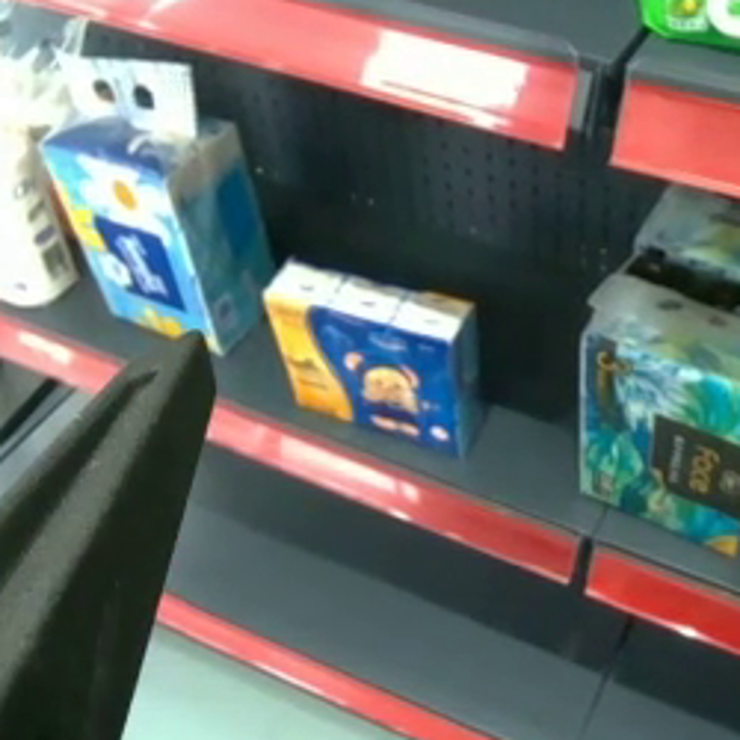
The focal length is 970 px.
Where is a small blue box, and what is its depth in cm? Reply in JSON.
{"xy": [152, 190], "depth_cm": 74.4}
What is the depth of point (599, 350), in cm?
63.1
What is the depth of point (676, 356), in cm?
60.9
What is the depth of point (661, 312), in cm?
62.3
